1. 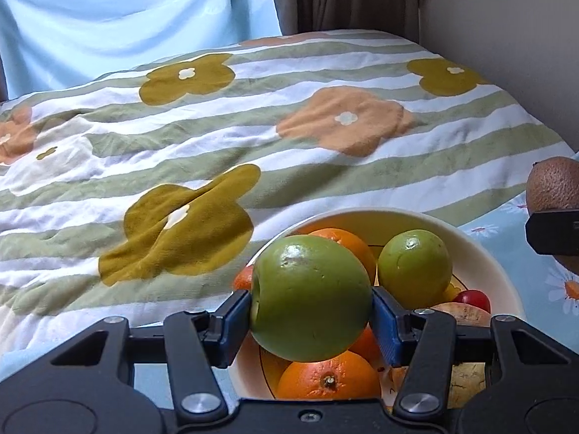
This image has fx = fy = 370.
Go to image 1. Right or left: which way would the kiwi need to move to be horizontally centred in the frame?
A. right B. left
B.
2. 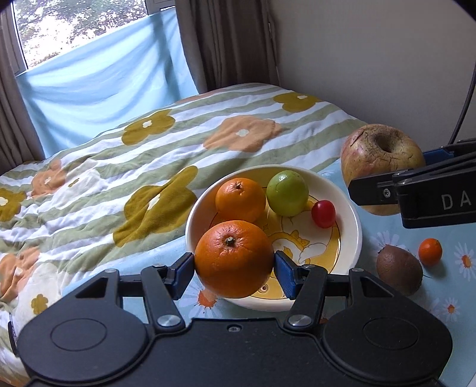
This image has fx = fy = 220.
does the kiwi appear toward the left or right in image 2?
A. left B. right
B.
